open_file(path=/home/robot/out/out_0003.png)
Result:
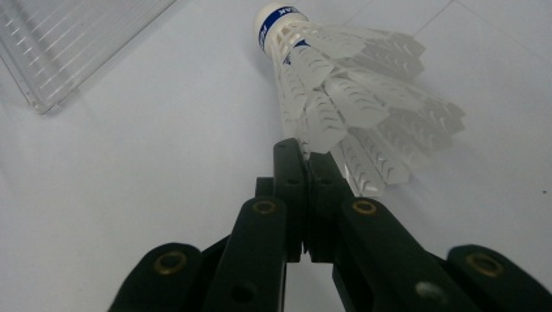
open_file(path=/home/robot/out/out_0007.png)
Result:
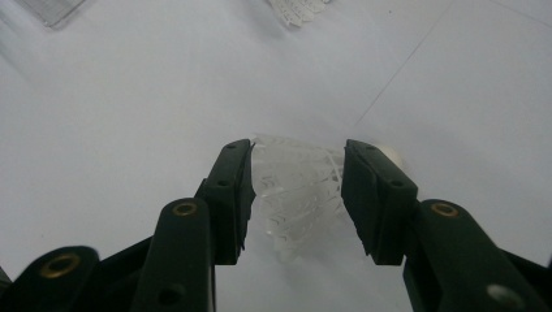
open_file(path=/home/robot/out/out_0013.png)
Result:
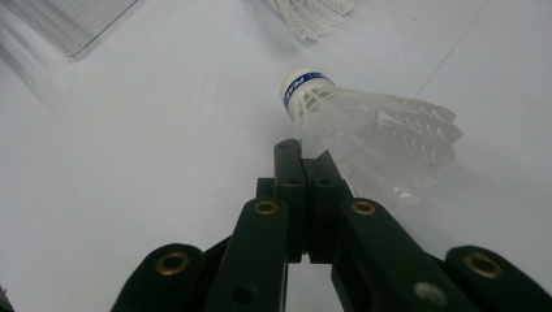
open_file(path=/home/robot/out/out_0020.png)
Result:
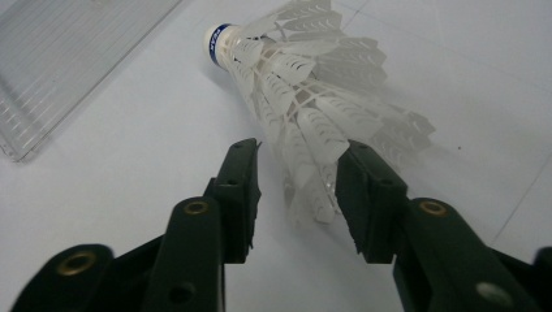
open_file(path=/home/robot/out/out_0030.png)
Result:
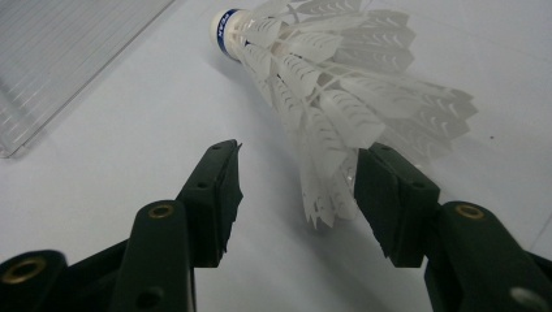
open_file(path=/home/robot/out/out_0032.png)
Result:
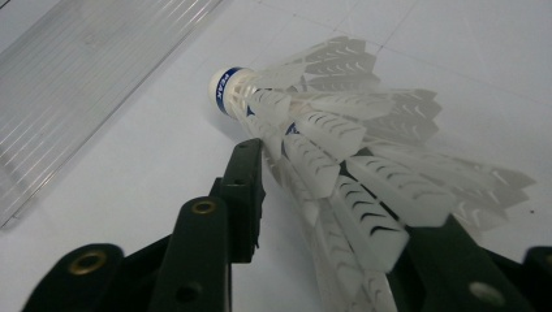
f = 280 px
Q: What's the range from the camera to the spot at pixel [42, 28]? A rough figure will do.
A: Its depth is about 240mm.
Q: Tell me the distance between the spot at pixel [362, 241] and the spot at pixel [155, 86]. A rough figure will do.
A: Around 166mm, point to point.
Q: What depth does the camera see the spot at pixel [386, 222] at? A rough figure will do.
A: 63mm, roughly.
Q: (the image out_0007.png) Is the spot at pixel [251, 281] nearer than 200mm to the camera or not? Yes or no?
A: yes
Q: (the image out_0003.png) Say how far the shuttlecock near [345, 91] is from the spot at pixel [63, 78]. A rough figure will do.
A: The distance is about 179mm.
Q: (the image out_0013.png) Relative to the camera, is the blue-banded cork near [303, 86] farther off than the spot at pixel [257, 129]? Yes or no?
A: no
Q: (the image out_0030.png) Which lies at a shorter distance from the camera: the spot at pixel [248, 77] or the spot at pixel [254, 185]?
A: That would be the spot at pixel [254, 185].
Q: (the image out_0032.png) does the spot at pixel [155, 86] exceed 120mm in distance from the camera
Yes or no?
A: yes
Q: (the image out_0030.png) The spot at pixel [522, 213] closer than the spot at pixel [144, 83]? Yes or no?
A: yes
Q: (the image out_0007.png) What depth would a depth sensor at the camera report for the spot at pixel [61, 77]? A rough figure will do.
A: Depth: 214mm.
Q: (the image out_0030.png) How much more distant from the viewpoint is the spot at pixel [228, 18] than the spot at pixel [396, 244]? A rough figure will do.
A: 73mm.
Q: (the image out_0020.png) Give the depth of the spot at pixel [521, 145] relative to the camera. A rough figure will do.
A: It's roughly 129mm from the lens.
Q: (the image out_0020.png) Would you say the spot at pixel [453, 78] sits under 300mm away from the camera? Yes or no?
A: yes
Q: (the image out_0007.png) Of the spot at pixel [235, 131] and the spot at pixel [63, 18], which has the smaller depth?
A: The spot at pixel [235, 131], it seems.
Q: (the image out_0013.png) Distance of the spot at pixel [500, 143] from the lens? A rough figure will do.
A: Roughly 148mm.
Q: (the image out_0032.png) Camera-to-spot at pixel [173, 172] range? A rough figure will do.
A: Somewhere near 152mm.
